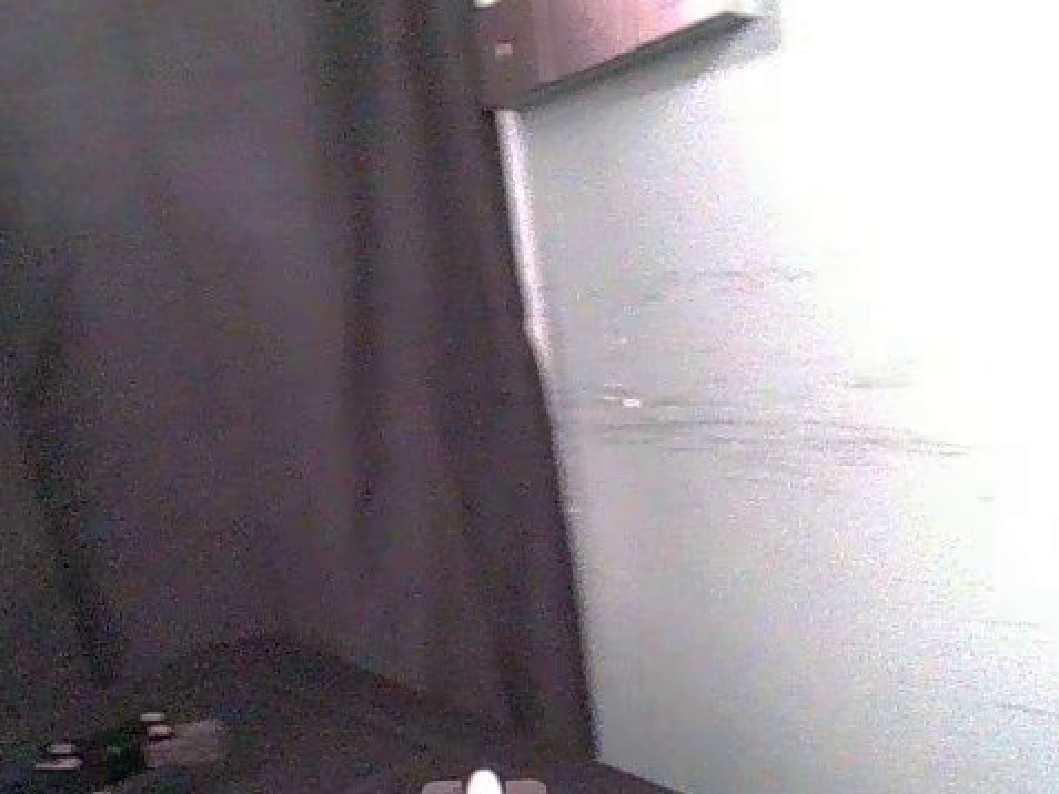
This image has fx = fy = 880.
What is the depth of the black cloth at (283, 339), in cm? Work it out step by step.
Physical span ≈ 47.5 cm
Opposite edges: (13, 388), (518, 297)
Apparent span = √((518 − 13)² + (388 − 297)²) = 513 px
Depth = focal length × physical span ÷ apparent span = 880 × 47.5 ÷ 513 = 81.5 cm
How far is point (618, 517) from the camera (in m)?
0.886
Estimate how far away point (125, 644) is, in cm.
83.3
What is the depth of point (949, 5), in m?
0.568
